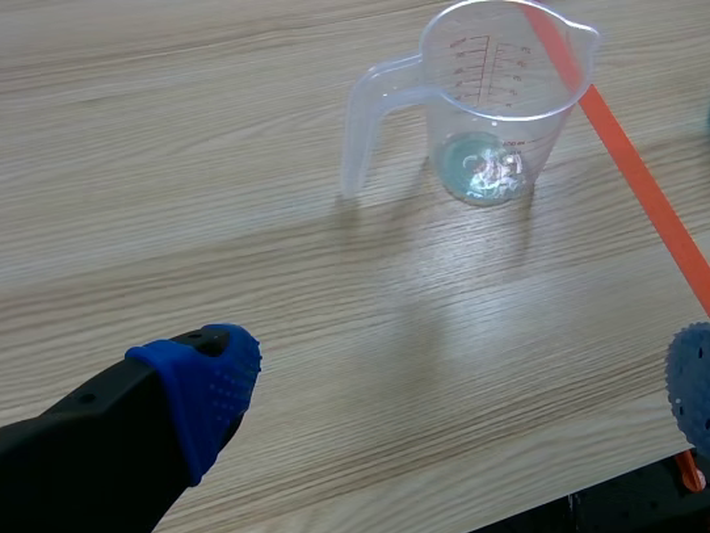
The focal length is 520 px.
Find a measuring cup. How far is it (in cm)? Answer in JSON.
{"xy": [499, 72], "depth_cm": 31.2}
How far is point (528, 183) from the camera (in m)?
0.324
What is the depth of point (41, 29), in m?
0.376
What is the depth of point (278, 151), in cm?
34.3
